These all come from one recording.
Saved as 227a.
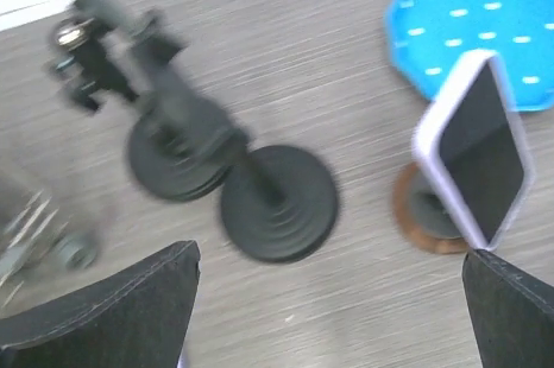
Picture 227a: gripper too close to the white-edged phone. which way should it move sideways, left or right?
Left
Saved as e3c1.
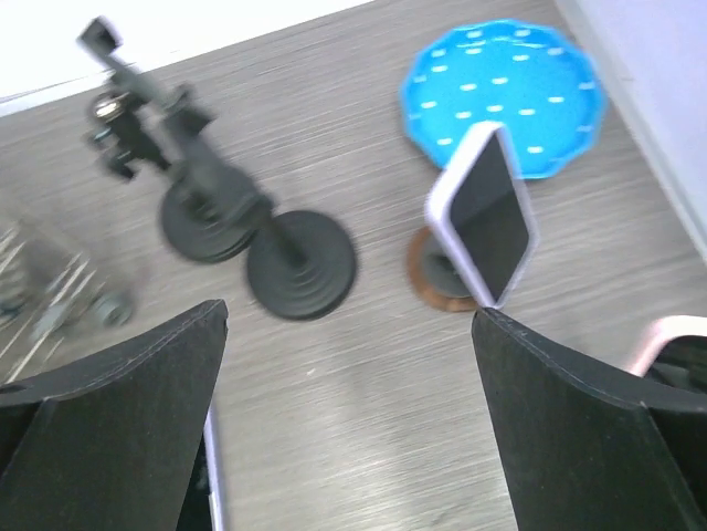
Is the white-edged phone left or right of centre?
Right
